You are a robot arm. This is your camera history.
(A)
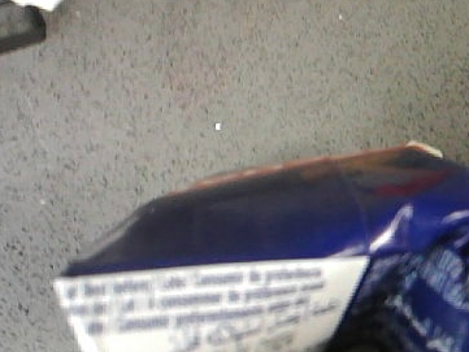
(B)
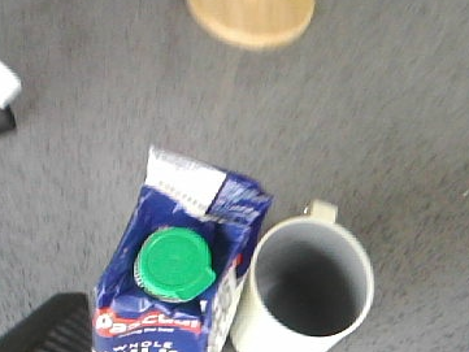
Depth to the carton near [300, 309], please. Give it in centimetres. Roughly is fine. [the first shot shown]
7 centimetres
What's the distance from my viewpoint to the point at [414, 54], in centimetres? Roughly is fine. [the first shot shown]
51 centimetres
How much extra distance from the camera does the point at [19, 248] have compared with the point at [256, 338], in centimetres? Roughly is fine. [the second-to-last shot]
31 centimetres
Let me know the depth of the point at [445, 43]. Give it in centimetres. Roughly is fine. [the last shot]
68 centimetres
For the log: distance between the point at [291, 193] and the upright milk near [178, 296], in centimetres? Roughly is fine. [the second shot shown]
28 centimetres
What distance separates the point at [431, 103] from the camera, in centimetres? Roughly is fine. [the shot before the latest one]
50 centimetres
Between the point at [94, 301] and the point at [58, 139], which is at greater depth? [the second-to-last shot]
the point at [58, 139]
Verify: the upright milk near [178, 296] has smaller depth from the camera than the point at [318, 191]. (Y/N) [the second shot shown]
Y
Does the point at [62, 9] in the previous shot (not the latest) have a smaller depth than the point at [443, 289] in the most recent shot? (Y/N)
Y
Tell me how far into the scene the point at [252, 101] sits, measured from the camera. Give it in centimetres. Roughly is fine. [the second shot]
59 centimetres
